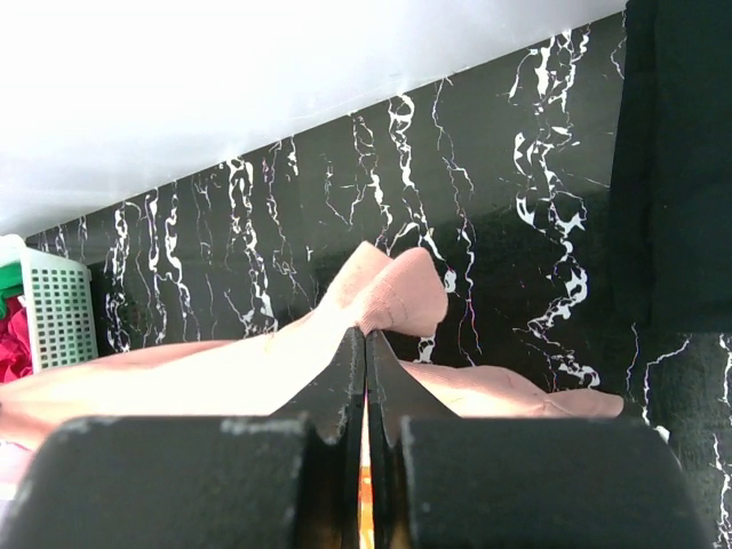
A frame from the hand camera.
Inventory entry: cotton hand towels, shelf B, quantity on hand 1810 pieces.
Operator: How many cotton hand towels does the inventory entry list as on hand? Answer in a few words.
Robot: 1810 pieces
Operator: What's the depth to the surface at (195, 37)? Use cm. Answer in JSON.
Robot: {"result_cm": 28.5}
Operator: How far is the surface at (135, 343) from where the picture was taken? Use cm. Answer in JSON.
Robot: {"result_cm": 63.1}
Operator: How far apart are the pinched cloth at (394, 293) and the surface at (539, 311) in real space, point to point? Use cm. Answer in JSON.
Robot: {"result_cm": 23.0}
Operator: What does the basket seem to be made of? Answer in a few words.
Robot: Plastic, by the look of it
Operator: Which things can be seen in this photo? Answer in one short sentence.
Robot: A gripper, a light pink cloth, a pale basket with red and green items in it, and a black item at the right are on a dark veined surface beside a white surface.
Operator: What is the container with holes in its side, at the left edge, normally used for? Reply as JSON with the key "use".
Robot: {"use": "holding or storing items such as laundry"}
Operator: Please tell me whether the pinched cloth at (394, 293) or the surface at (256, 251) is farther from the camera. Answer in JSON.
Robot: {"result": "surface at (256, 251)"}
